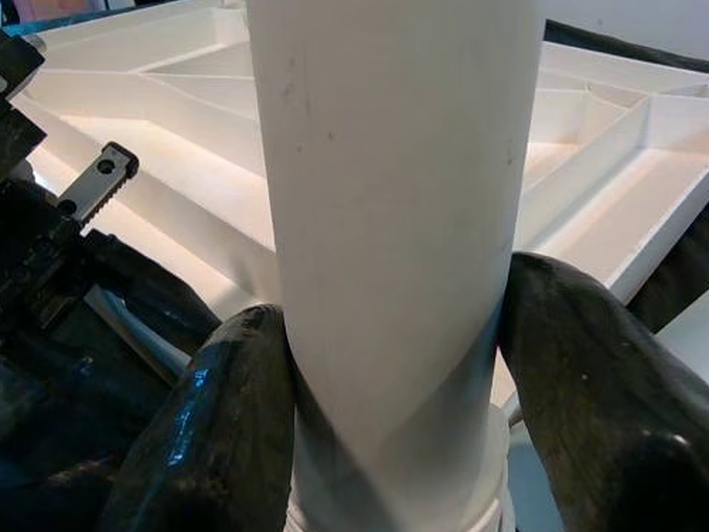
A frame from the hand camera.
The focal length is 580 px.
The image puts point (603, 188) at a depth of 31.5 centimetres.
In the real scene, point (537, 357) and point (399, 331) are separated by 1.8 centimetres, point to point.
Of the pair point (17, 201) and point (387, 466), the one farther out is point (17, 201).
Point (355, 118) has a depth from the camera of 6.7 centimetres.
Point (480, 225) appears at a camera distance of 7.6 centimetres.
The z-distance from the camera to point (537, 357) is 7.6 centimetres.
